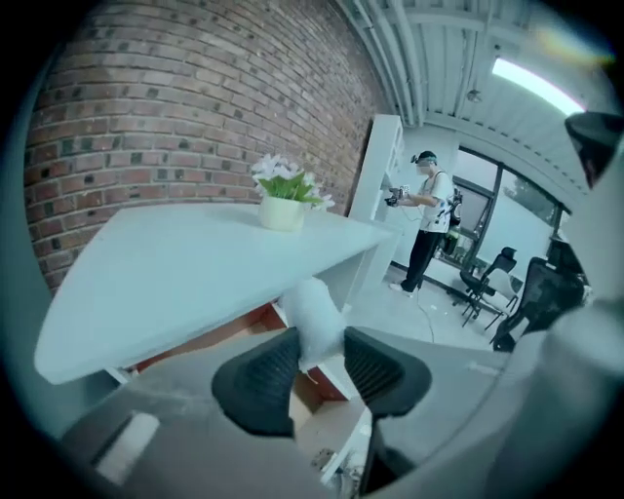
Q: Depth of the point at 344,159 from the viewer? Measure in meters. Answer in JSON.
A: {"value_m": 1.179}
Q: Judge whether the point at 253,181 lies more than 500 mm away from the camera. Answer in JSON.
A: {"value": true}
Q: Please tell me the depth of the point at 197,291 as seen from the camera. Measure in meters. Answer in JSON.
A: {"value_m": 0.128}
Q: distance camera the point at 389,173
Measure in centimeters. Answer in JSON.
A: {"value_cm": 140.1}
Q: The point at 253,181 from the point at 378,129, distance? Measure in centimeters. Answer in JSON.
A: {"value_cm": 141.1}
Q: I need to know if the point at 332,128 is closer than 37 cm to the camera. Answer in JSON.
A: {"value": false}
